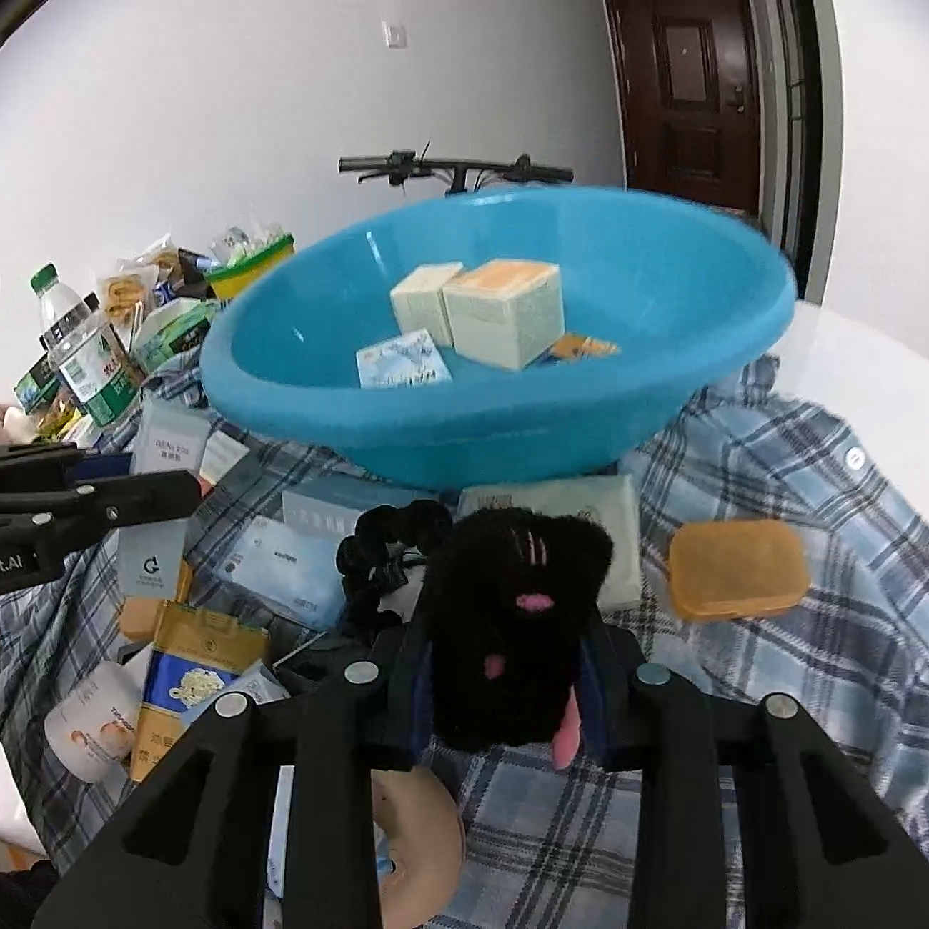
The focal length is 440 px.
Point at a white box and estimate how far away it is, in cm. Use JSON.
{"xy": [504, 308], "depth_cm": 25.6}
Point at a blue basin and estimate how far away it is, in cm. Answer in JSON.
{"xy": [667, 279], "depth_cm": 28.4}
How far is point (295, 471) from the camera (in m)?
0.263
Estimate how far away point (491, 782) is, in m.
0.127
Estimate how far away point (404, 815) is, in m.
0.110
